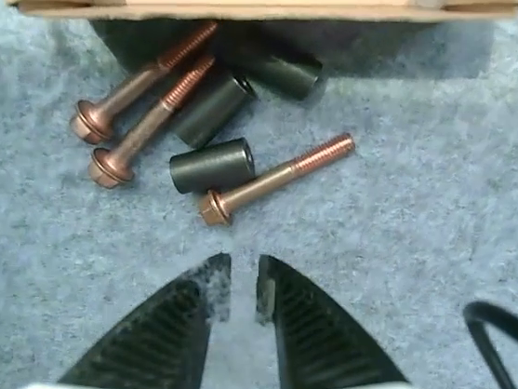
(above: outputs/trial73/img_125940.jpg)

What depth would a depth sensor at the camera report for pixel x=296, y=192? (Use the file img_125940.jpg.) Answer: It's 198 mm away.
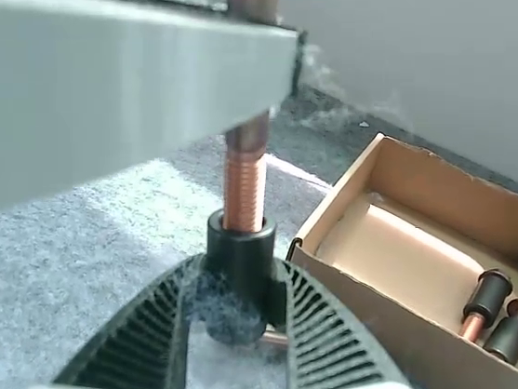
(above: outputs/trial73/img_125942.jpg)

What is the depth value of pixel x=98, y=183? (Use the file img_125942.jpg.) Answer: 302 mm from the camera.
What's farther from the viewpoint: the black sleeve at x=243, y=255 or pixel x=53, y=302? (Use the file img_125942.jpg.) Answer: Probably pixel x=53, y=302.
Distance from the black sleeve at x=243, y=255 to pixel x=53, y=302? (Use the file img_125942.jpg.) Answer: Around 167 mm.
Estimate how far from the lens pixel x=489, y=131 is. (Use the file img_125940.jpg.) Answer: Estimated at 184 mm.
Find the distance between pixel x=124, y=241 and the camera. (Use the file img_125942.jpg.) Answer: 265 mm or so.
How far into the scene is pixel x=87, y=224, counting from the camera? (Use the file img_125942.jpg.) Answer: 271 mm, roughly.
